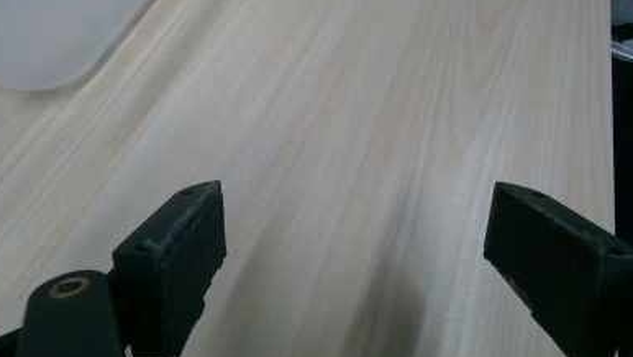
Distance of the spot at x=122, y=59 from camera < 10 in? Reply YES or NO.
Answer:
YES
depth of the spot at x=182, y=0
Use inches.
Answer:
about 6.8 in
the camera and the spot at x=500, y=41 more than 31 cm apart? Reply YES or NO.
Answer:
NO
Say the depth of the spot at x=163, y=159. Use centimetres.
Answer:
about 13.5 cm
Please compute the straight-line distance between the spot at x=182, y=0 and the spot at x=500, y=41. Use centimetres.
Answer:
about 16.1 cm
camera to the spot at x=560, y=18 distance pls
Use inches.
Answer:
about 7.7 in
